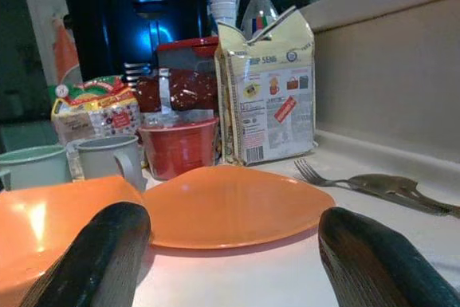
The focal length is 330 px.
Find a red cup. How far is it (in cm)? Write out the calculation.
Pixel: (177, 149)
Edges: (147, 154), (213, 146)
Size in pixels = √((213 - 147)² + (154 - 146)²) = 66 px
Physical size ≈ 9.9 cm
Depth = focal length × physical size / size in pixels = 330 × 9.9 / 66 = 49.5 cm
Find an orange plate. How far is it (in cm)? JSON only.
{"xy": [7, 235], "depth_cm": 28.8}
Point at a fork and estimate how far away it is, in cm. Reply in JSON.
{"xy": [310, 175], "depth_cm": 43.8}
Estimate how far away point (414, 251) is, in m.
0.07
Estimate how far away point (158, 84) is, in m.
0.55
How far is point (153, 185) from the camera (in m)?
0.49
